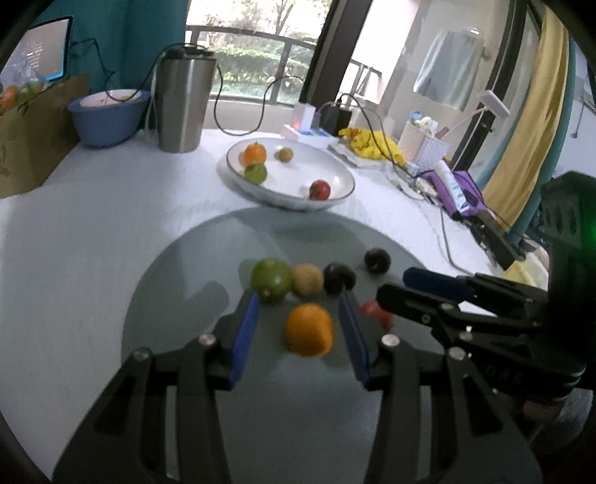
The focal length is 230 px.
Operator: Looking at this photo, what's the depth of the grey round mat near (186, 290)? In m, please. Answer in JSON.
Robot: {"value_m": 0.154}
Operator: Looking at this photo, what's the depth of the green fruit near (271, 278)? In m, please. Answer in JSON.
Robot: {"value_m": 0.155}
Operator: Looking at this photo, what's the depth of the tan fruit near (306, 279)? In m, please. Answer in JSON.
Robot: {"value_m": 0.170}
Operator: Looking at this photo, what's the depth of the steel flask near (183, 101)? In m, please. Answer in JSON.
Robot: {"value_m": 0.244}
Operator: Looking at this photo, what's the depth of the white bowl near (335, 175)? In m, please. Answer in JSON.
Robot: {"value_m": 0.334}
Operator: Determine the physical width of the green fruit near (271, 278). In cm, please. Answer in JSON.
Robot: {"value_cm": 3.1}
